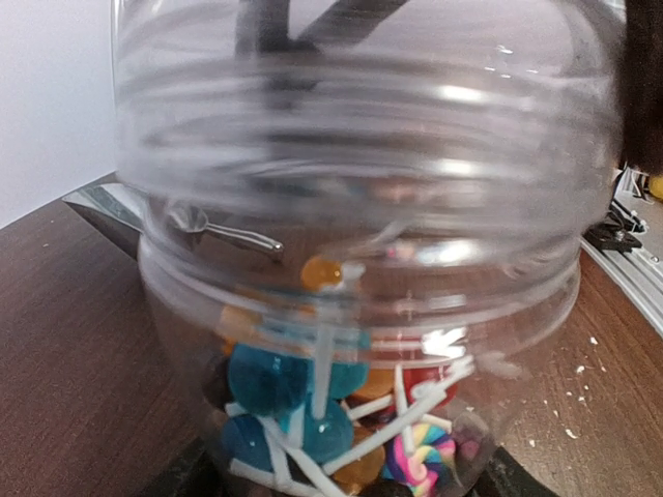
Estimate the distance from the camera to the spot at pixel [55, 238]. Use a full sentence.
The z-distance from the camera to the spot at pixel [55, 238] is 28.8cm.

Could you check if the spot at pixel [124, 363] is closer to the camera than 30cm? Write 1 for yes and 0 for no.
1

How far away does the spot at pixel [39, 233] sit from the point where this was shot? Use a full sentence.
The spot at pixel [39, 233] is at a depth of 30.2cm.

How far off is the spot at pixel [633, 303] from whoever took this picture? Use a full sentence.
The distance from the camera to the spot at pixel [633, 303] is 20.0cm.

